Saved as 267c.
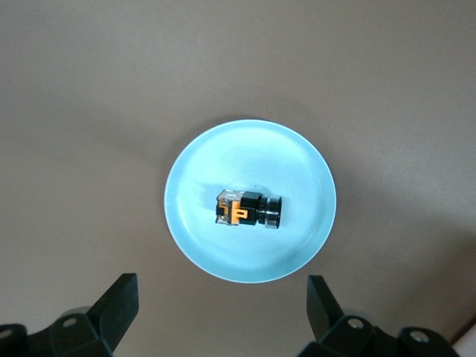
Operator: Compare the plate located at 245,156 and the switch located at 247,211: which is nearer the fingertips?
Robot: The switch.
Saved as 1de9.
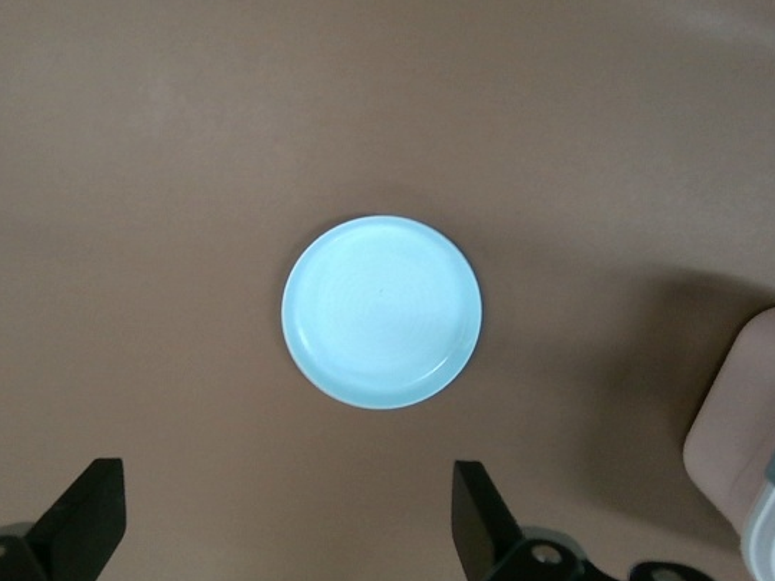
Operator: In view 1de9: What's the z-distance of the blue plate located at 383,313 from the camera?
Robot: 535 mm.
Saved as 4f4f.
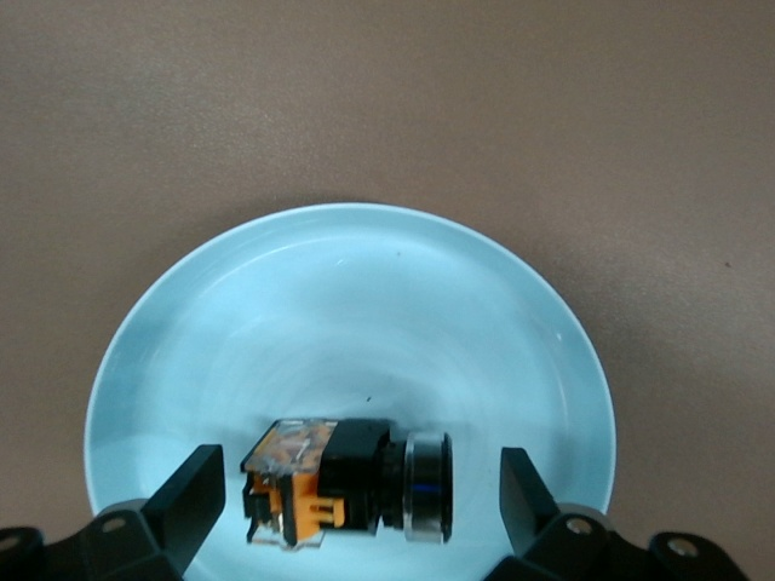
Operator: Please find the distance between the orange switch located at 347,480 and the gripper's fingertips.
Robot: 17 mm.
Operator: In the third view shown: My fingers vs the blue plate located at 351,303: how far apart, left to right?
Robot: Left by 4 mm.
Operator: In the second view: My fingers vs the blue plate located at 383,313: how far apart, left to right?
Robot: Right by 68 mm.
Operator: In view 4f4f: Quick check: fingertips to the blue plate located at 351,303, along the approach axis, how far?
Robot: 9 mm.
